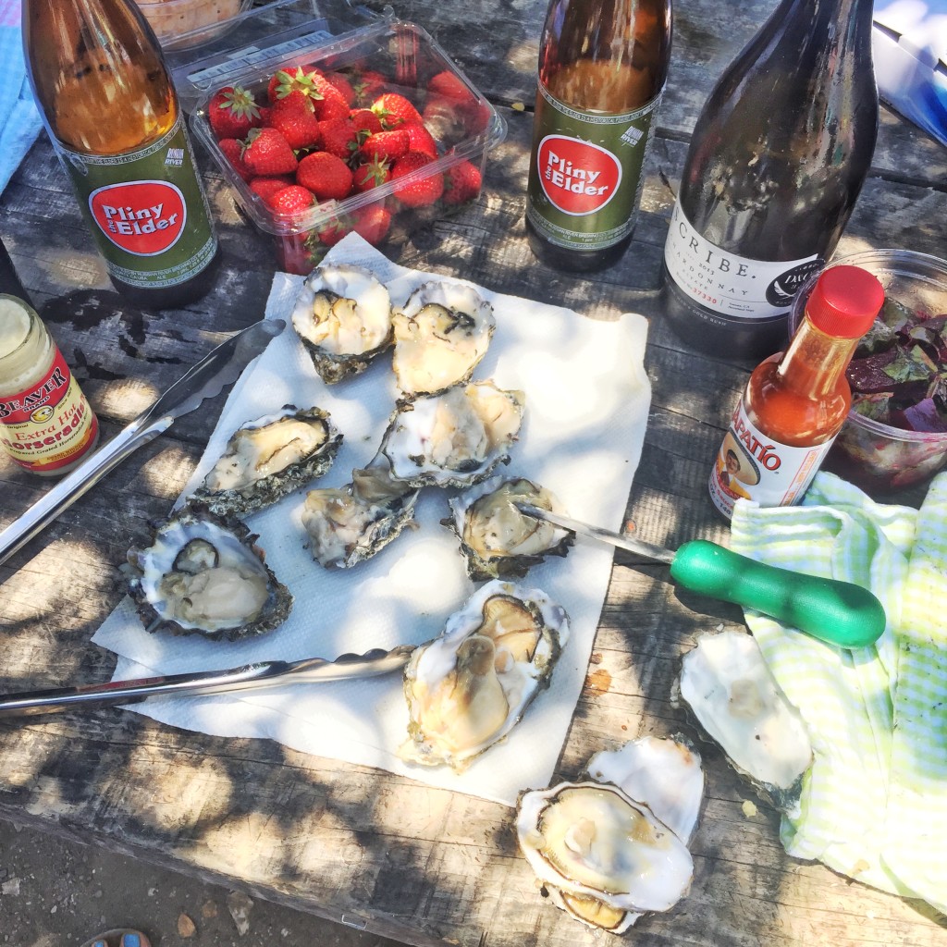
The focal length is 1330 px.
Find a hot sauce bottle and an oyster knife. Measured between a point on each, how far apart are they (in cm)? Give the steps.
Hot sauce bottle: at (796, 397), depth ≈ 61.1 cm
Oyster knife: at (754, 585), depth ≈ 63.7 cm
Difference in the image plane ≈ 9.0 cm
Depth difference = 63.7 − 61.1 = 2.6 cm
Straight-line distance = √(difference in the image plane² + depth difference²) = √(9.0² + 2.6²) = 9.4 cm
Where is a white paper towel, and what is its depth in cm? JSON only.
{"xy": [424, 557], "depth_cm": 69.2}
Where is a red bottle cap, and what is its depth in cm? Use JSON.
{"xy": [844, 302], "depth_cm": 55.2}
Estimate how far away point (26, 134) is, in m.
0.85
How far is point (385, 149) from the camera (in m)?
0.78
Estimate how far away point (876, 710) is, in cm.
62.8
